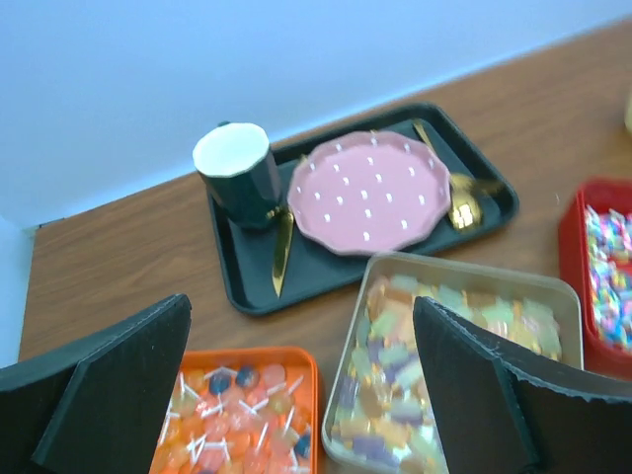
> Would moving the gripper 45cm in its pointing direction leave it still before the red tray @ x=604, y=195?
No.
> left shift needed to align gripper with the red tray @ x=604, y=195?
No.
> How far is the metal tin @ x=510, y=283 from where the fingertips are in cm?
27.7cm.
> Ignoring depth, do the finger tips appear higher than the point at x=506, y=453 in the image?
Yes.
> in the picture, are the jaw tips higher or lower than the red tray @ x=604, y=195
Lower.
